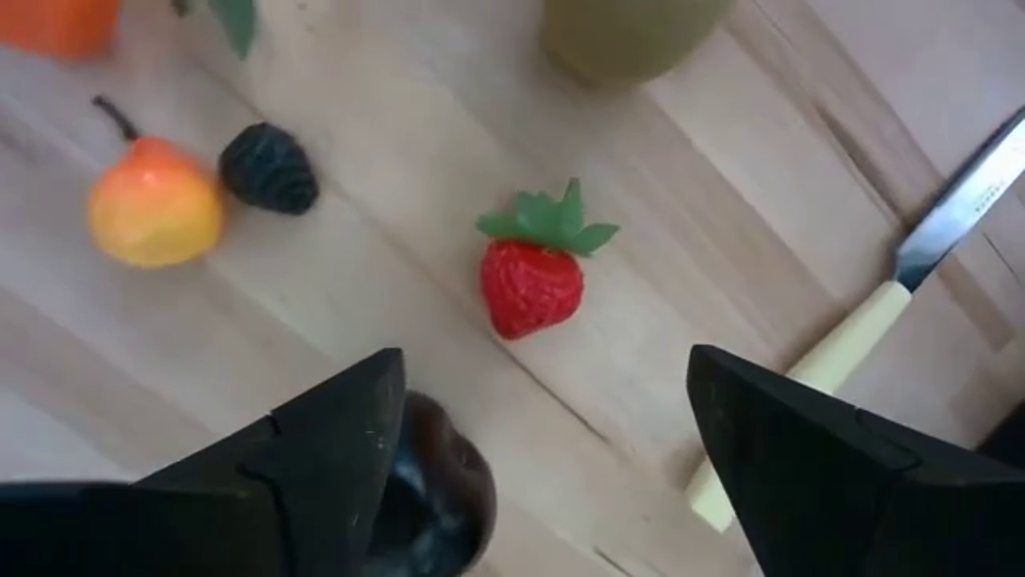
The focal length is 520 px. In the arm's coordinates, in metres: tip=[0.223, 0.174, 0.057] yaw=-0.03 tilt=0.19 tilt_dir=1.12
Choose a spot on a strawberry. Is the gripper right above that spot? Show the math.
Strawberry: at (534, 276)
Going straight down, the gripper lands at: (535, 322)
Gap right in the picture ≈ 0.000 m
Gap up in the picture ≈ 0.014 m
Picture right, in the arm's axes = (cos(yaw), sin(yaw)) = (cos(-0.03), sin(-0.03)) = (1.000, -0.030)
Picture up, in the arm's axes = (-sin(yaw), cos(yaw)) = (0.030, 1.000)
Move = gap right · picture right + gap up · picture up = 0.000 · (1.000, -0.030) + 0.014 · (0.030, 1.000) = (0.000, 0.014) m
Goal = tip + move = (0.223, 0.174) + (0.000, 0.014) = (0.223, 0.188) m
Length of the move = √(0.000² + 0.014²) = 0.014 m
Lined up (within 0.02 m)? 0.014 < 0.02, so yes
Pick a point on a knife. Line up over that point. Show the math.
Knife: at (873, 305)
Going straight down, the gripper lands at: (535, 322)
Gap right in the picture ≈ 0.125 m
Gap up in the picture ≈ -0.002 m
Picture right, in the arm's axes = (cos(yaw), sin(yaw)) = (cos(-0.03), sin(-0.03)) = (1.000, -0.030)
Picture up, in the arm's axes = (-sin(yaw), cos(yaw)) = (0.030, 1.000)
Move = gap right · picture right + gap up · picture up = 0.125 · (1.000, -0.030) + (-0.002) · (0.030, 1.000) = (0.125, -0.006) m
Goal = tip + move = (0.223, 0.174) + (0.125, -0.006) = (0.348, 0.168) m
Length of the move = √(0.125² + (-0.006)²) = 0.125 m
Lined up before moving (within 0.02 m)? 0.125 ≥ 0.02, so no
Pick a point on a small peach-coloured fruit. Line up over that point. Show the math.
Small peach-coloured fruit: at (152, 201)
Going straight down, the gripper lands at: (535, 322)
Gap right in the picture ≈ -0.099 m
Gap up in the picture ≈ 0.035 m
Picture right, in the arm's axes = (cos(yaw), sin(yaw)) = (cos(-0.03), sin(-0.03)) = (1.000, -0.030)
Picture up, in the arm's axes = (-sin(yaw), cos(yaw)) = (0.030, 1.000)
Move = gap right · picture right + gap up · picture up = -0.099 · (1.000, -0.030) + 0.035 · (0.030, 1.000) = (-0.098, 0.038) m
Goal = tip + move = (0.223, 0.174) + (-0.098, 0.038) = (0.125, 0.212) m
Length of the move = √((-0.098)² + 0.038²) = 0.105 m
Lined up before moving (within 0.02 m)? 0.105 ≥ 0.02, so no
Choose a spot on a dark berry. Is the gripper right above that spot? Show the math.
Dark berry: at (268, 167)
Going straight down, the gripper lands at: (535, 322)
Gap right in the picture ≈ -0.073 m
Gap up in the picture ≈ 0.044 m
Picture right, in the arm's axes = (cos(yaw), sin(yaw)) = (cos(-0.03), sin(-0.03)) = (1.000, -0.030)
Picture up, in the arm's axes = (-sin(yaw), cos(yaw)) = (0.030, 1.000)
Move = gap right · picture right + gap up · picture up = -0.073 · (1.000, -0.030) + 0.044 · (0.030, 1.000) = (-0.072, 0.046) m
Goal = tip + move = (0.223, 0.174) + (-0.072, 0.046) = (0.151, 0.220) m
Length of the move = √((-0.072)² + 0.046²) = 0.085 m
Lined up (within 0.02 m)? 0.085 ≥ 0.02, so no
